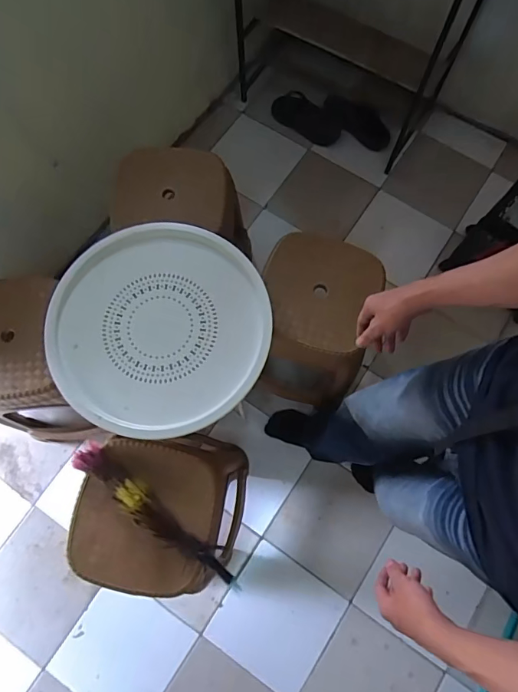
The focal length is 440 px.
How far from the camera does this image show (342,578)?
47.82 inches

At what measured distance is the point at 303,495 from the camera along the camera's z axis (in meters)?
1.26

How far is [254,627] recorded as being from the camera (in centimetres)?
117.8

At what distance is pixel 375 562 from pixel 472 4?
1482 mm

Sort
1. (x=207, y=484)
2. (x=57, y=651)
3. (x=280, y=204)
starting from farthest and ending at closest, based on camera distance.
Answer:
(x=280, y=204), (x=57, y=651), (x=207, y=484)

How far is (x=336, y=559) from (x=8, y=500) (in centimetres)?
93.1

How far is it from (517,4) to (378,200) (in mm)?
594

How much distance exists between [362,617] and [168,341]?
91.8 centimetres

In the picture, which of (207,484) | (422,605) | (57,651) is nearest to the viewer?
(422,605)

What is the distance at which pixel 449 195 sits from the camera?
4.882 feet

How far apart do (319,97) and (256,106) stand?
21.7 centimetres

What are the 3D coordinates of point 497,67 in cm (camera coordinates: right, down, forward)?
(73.1, -85.3, 135.3)

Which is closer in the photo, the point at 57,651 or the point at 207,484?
the point at 207,484

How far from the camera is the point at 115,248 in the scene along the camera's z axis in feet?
3.00

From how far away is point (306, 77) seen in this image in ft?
4.76

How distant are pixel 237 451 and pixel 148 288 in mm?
558

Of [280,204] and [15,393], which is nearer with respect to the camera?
[15,393]

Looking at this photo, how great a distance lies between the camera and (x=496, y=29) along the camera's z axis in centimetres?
124.4

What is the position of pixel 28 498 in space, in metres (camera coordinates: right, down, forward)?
(-0.645, 0.426, 1.238)

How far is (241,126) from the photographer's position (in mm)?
1523

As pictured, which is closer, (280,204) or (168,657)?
(168,657)

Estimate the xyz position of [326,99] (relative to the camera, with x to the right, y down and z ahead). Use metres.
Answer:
(0.226, -0.821, 1.472)

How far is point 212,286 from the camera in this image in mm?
913
